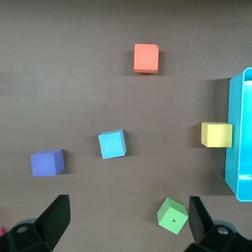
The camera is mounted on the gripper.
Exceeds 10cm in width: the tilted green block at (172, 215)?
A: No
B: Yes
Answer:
A
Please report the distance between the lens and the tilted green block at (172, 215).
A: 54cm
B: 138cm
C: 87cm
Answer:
A
